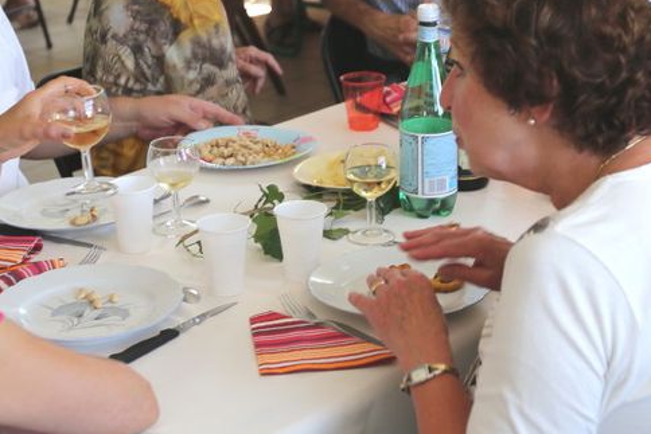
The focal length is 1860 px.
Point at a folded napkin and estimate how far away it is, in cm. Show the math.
Position in the image: (307, 347)
Edge pixels: (249, 335), (394, 359)
Apparent size = √((394 - 249)² + (359 - 335)²) = 147 px
Real size ≈ 18.3 cm
Depth = focal length × real size / apparent size = 1860 × 18.3 / 147 = 231.6 cm
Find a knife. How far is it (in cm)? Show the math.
Position in the image: (166, 335)
Edge pixels: (110, 359), (236, 302)
Apparent size = √((236 - 110)² + (359 - 302)²) = 138 px
Real size ≈ 17.1 cm
Depth = focal length × real size / apparent size = 1860 × 17.1 / 138 = 230.5 cm
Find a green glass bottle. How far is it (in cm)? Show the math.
Position in the image: (428, 126)
Edge pixels: (425, 4), (428, 218)
Apparent size = √((428 - 425)² + (218 - 4)²) = 214 px
Real size ≈ 30.8 cm
Depth = focal length × real size / apparent size = 1860 × 30.8 / 214 = 267.7 cm
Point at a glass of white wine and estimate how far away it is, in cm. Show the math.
Position in the image: (85, 135)
Edge pixels: (77, 94), (94, 195)
Apparent size = √((94 - 77)² + (195 - 94)²) = 102 px
Real size ≈ 14.5 cm
Depth = focal length × real size / apparent size = 1860 × 14.5 / 102 = 264.4 cm
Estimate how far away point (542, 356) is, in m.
1.982
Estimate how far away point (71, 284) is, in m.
2.479
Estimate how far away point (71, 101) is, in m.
2.598
